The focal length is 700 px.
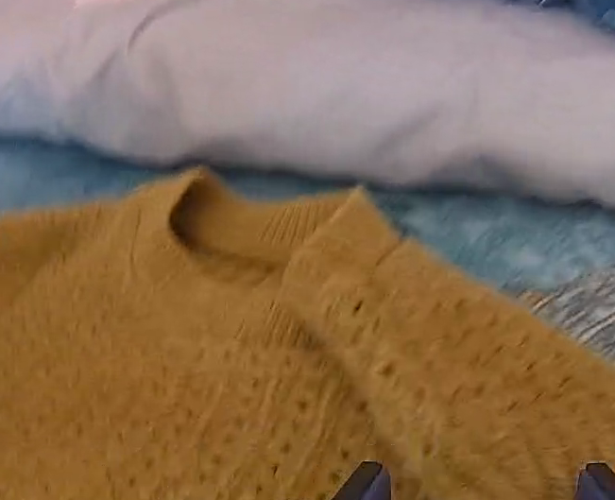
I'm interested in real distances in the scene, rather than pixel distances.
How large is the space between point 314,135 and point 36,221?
0.484ft

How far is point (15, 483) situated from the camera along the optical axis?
0.718 feet

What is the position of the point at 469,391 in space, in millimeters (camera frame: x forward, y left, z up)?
(168, -40, -35)

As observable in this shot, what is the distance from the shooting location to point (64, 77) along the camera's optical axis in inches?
16.11

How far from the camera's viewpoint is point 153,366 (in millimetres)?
252

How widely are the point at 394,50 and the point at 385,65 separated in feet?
0.042

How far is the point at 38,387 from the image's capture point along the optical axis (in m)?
0.256

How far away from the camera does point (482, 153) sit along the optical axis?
296 mm

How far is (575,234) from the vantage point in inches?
11.01

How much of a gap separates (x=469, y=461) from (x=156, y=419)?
11.8cm

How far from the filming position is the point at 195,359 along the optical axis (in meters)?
0.249

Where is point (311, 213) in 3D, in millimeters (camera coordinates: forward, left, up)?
(301, -1, 16)

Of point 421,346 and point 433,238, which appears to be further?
point 433,238

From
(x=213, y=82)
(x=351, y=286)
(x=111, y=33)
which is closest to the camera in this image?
(x=351, y=286)

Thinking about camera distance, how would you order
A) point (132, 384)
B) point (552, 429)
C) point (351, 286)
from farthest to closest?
1. point (132, 384)
2. point (351, 286)
3. point (552, 429)

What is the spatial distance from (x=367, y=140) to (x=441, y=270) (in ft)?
0.388

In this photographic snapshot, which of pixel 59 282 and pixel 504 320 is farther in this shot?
pixel 59 282

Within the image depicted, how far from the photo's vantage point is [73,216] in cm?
34.1

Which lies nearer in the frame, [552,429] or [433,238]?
[552,429]

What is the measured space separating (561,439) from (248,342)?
0.422 ft

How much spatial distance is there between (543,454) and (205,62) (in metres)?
0.289

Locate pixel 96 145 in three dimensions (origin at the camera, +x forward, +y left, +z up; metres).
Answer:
(0.418, 0.131, 0.064)

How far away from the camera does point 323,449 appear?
0.204 meters
